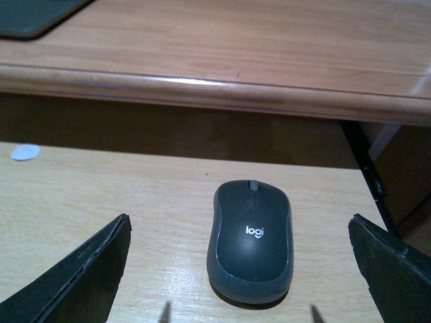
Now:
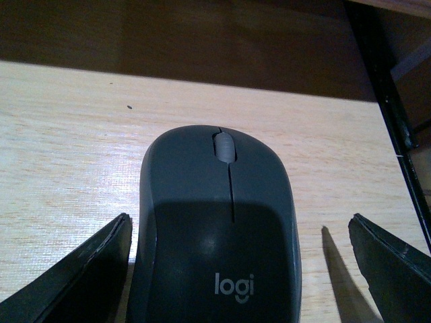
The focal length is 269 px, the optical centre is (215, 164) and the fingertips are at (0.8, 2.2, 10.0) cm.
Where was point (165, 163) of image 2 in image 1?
[225, 191]
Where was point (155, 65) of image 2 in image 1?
[220, 154]
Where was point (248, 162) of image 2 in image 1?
[266, 193]
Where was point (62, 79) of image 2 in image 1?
[174, 161]
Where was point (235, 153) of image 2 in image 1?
[259, 187]
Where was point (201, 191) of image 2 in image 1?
[241, 199]
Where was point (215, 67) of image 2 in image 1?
[253, 154]
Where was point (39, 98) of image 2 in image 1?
[164, 170]
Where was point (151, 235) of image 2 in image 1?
[218, 219]
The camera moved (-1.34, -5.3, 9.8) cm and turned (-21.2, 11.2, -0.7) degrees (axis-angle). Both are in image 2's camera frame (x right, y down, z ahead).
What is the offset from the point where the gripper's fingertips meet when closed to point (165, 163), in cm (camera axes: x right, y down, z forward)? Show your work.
Match in image 1: (225, 191)
Lens distortion: small
With the camera's turn undone = (225, 191) rotated by (21.2, -11.2, 0.7) degrees = (171, 89)
Shift in y = 89 - 163 = -74 px
Pixels from centre = 89 - 164 = -75 px
Depth = (focal length · move down - pixels from centre · move ahead) / shift = (269 · (-5.3) - (-75) · 9.8) / (-74) = (-1425.7 - (-735)) / (-74) = -690.7 / (-74) = 9.3 cm
Right of the camera = (x - centre x) · depth / focal length = (165 - 215) · 9.3 / 269 = -1.7 cm
Down from the camera = (y - centre y) · depth / focal length = (163 - 164) · 9.3 / 269 = 0.0 cm
From the fingertips = (right, down, depth) - fingertips = (-1.7, 0.0, 9.3) - (0.8, 2.2, 10.0) = (-2.5, -2.2, -0.7) cm
If I closed now, would that point be between the fingertips? no
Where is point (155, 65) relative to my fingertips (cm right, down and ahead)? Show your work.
Match in image 1: (220, 154)
Lens distortion: small
With the camera's turn undone = (220, 154) rotated by (21.2, -11.2, 0.7) degrees = (165, 46)
Shift in y = 46 - 65 = -19 px
Pixels from centre = 46 - 164 = -118 px
Depth = (focal length · move down - pixels from centre · move ahead) / shift = (269 · (-5.3) - (-118) · 9.8) / (-19) = (-1425.7 - (-1156.4)) / (-19) = -269.3 / (-19) = 14.2 cm
Right of the camera = (x - centre x) · depth / focal length = (155 - 215) · 14.2 / 269 = -3.2 cm
Down from the camera = (y - centre y) · depth / focal length = (65 - 164) · 14.2 / 269 = -5.2 cm
From the fingertips = (right, down, depth) - fingertips = (-3.2, -5.2, 14.2) - (0.8, 2.2, 10.0) = (-4.0, -7.4, 4.2) cm
If I closed now, would that point be between the fingertips? no
